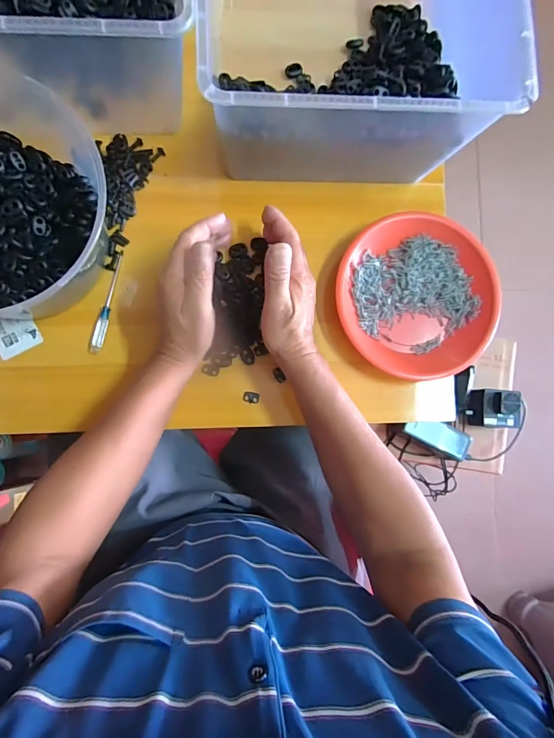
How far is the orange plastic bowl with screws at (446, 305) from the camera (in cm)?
44.6
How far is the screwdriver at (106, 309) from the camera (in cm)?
42.8
